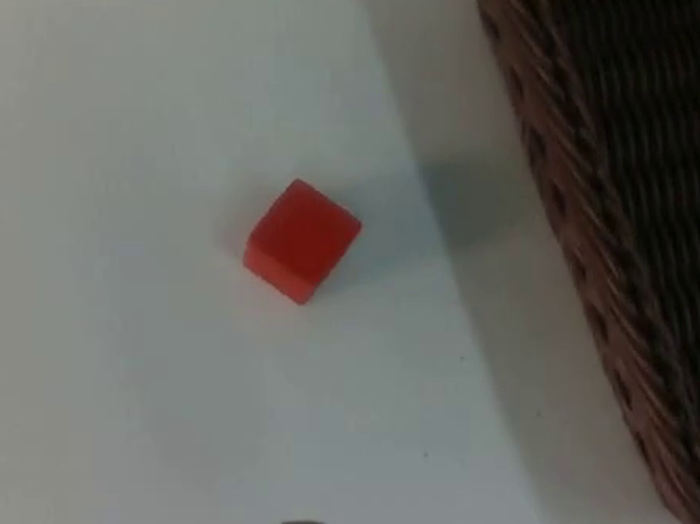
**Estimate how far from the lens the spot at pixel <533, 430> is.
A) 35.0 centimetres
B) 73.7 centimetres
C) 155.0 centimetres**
A)

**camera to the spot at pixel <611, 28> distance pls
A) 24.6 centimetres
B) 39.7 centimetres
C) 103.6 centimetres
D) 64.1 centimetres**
B)

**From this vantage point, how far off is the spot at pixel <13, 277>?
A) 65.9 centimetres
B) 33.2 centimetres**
B)

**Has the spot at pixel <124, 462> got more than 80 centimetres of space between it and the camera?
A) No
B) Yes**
A)

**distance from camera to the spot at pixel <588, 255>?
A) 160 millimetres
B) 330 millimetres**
B)

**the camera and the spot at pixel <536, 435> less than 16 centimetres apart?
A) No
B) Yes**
A)

